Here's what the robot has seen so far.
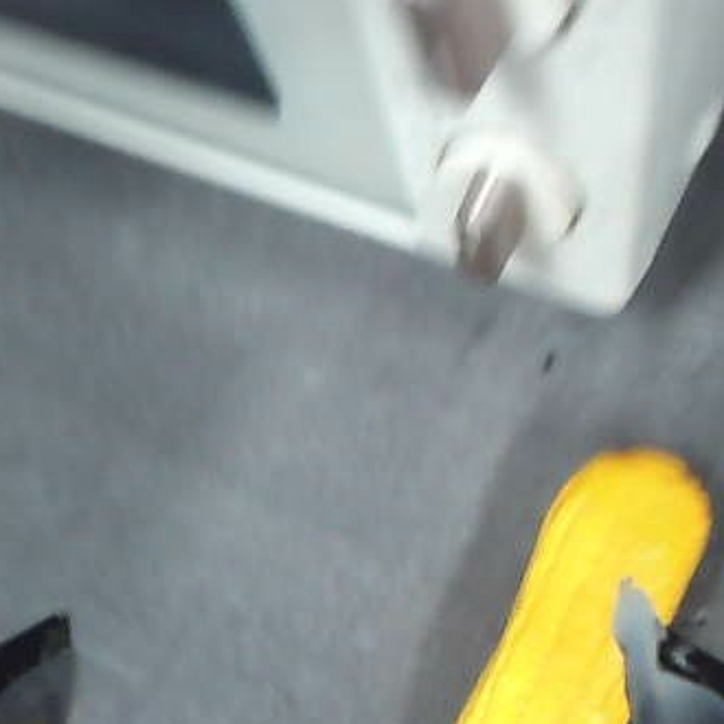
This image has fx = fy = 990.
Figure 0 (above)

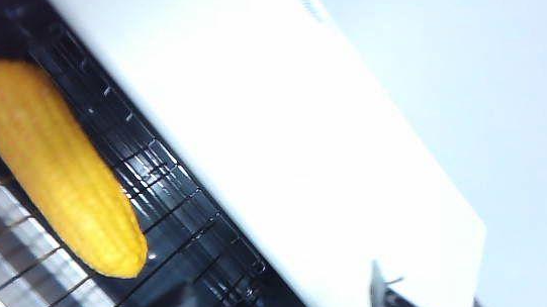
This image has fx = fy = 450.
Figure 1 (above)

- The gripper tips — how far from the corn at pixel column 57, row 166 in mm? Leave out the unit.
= 161
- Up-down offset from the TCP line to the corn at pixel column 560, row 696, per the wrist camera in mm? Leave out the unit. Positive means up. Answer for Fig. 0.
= -72
